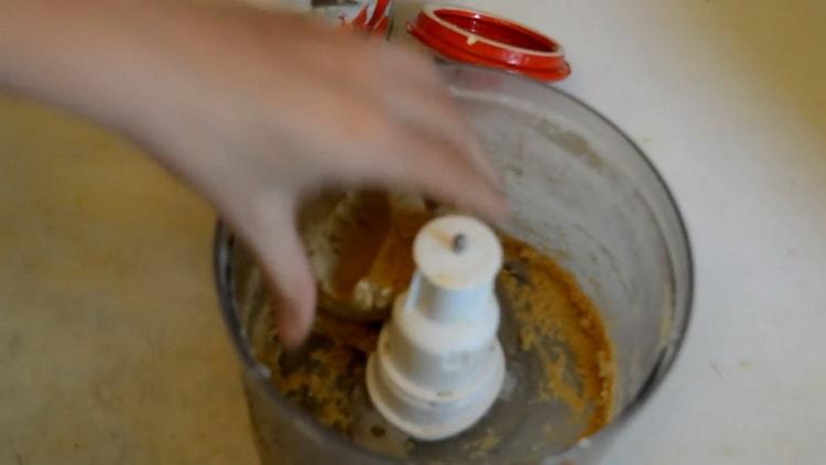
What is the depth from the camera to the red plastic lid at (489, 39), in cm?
46.9
